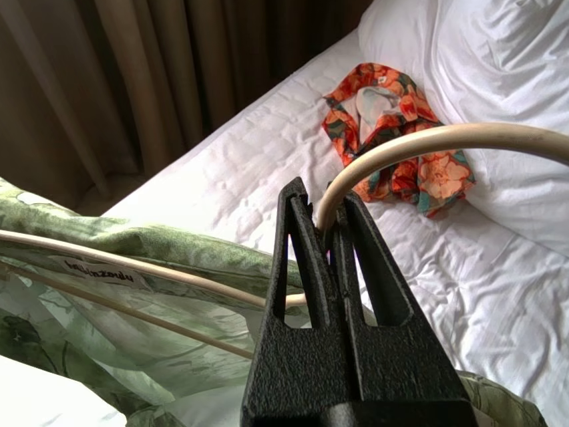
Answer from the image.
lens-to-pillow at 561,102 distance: 0.739 metres.
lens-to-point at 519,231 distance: 0.844 metres.
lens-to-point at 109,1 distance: 1.356 metres.
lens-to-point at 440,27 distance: 0.944 metres.
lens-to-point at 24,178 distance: 1.676 metres.
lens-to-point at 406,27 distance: 1.041 metres.
